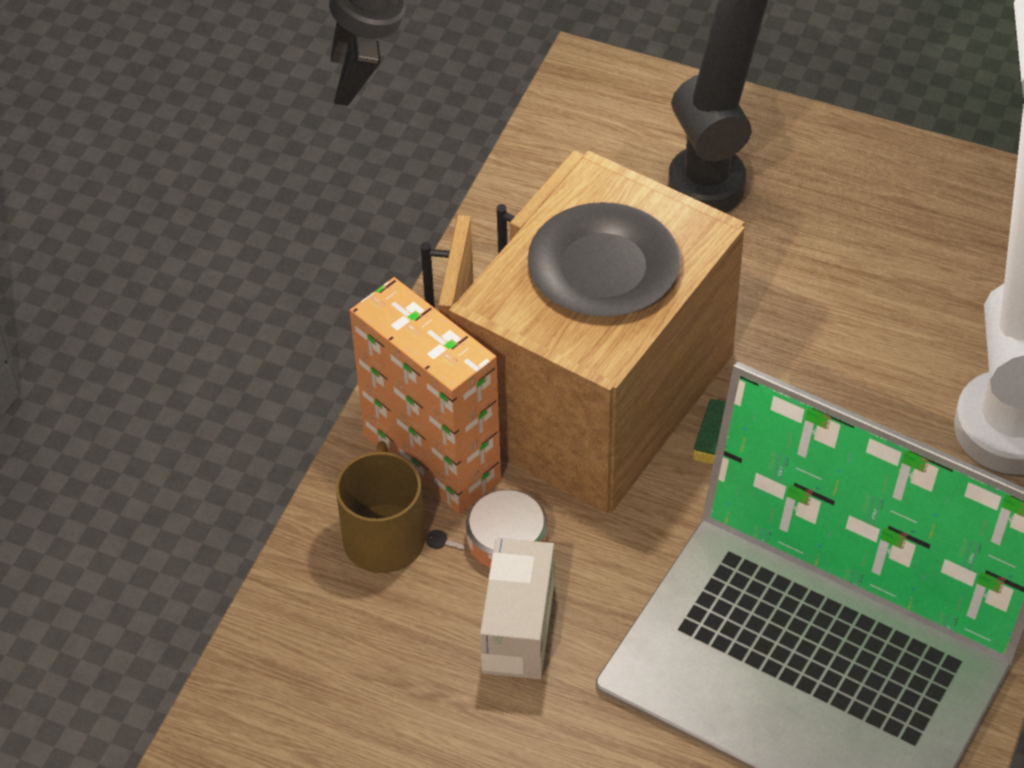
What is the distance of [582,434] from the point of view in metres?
2.356

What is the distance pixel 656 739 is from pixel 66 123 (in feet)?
7.053

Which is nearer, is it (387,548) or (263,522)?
(387,548)

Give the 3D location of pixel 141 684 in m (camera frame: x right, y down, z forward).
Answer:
(-0.535, 0.434, 3.326)

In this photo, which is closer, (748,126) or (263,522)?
(748,126)

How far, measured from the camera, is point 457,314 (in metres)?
2.335

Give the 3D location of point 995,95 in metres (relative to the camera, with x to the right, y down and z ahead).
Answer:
(0.847, -0.505, 4.036)

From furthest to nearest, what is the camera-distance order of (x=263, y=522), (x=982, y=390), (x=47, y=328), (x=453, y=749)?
(x=47, y=328), (x=263, y=522), (x=982, y=390), (x=453, y=749)

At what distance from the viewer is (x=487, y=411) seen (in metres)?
2.352

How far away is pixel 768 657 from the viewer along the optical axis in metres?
2.310

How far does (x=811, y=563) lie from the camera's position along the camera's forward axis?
2.366m

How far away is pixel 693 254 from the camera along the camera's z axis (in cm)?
238.0

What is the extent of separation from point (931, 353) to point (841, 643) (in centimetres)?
40.7

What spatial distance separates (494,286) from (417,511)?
243mm

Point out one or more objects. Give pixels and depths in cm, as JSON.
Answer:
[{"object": "key", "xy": [441, 540], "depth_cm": 241.5}, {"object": "mug", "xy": [381, 511], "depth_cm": 243.9}]

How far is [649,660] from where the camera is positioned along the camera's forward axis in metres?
2.310

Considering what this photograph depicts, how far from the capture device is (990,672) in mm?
2294

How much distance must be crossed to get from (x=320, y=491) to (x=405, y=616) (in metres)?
0.185
